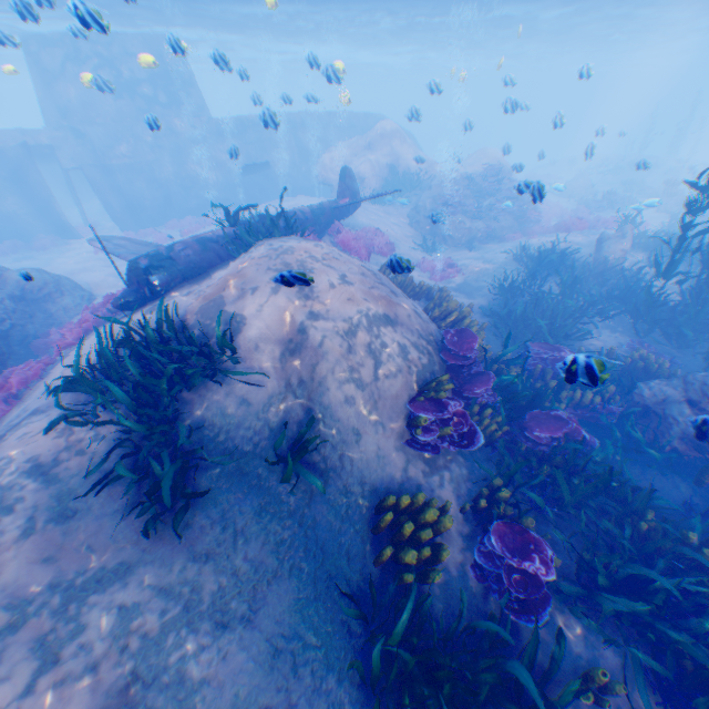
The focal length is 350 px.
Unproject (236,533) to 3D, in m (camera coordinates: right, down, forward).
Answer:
(-1.64, 2.48, 4.92)

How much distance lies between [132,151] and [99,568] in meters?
27.6

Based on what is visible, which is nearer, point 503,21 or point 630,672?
point 630,672

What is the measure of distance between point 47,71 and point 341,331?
3063 cm

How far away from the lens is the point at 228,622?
168 inches

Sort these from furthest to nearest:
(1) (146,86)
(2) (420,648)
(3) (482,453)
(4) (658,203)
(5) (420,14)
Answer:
1. (5) (420,14)
2. (1) (146,86)
3. (4) (658,203)
4. (3) (482,453)
5. (2) (420,648)

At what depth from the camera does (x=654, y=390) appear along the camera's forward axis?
8.05 metres

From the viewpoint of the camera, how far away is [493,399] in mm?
7223

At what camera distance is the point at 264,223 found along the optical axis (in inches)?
426

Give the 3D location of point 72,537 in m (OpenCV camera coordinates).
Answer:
(-3.45, 2.24, 4.33)

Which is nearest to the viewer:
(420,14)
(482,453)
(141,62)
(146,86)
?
(482,453)

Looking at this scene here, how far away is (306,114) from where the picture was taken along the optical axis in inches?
1104

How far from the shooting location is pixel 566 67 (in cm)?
5856

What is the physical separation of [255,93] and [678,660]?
1927cm

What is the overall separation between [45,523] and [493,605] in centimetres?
597

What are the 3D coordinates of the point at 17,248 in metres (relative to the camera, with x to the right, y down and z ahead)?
(-19.83, -6.22, 20.84)

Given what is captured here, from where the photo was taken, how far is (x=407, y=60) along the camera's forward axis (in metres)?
47.8

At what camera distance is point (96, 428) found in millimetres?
5316

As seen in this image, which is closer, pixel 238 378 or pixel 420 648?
pixel 420 648

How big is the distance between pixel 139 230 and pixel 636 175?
45925 mm

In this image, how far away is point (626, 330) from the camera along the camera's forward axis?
1106 cm

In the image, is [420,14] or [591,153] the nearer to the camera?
[591,153]

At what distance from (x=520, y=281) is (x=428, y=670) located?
12197 millimetres
